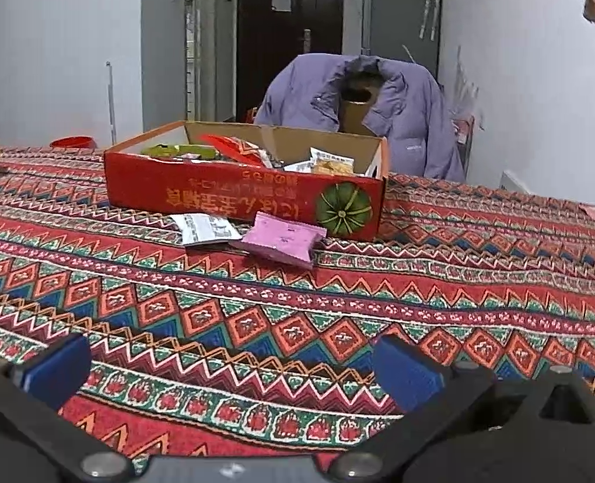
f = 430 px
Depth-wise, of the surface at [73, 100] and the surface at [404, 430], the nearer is the surface at [404, 430].
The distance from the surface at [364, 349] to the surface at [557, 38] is 1186mm.
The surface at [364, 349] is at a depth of 297mm.
